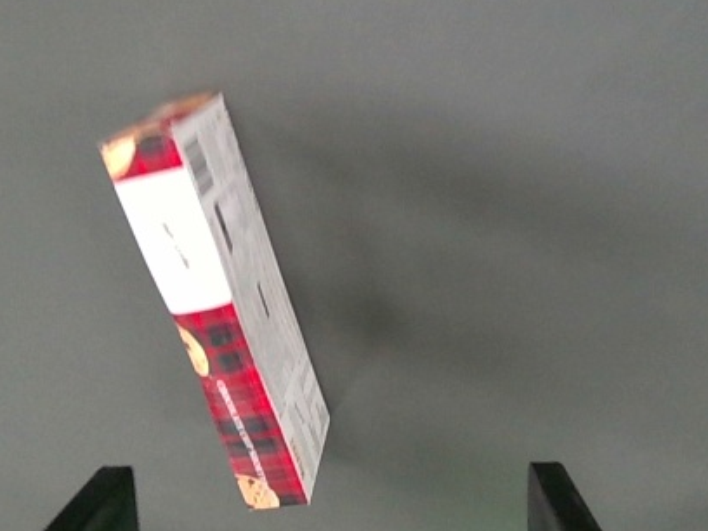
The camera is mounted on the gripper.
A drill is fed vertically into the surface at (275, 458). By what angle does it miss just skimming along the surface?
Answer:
88 deg
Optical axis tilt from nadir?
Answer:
28 deg
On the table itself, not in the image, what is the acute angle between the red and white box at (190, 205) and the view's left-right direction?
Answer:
75 deg
